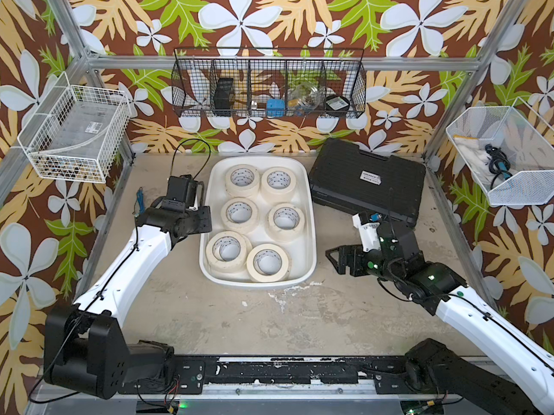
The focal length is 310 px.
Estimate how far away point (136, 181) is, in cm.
116.7
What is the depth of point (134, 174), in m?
1.192
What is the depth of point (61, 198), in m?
0.863
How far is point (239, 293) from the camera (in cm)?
88.9
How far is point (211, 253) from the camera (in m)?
0.884
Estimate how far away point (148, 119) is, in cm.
114.8
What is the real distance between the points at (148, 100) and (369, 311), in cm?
97.3
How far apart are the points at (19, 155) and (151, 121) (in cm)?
53.1
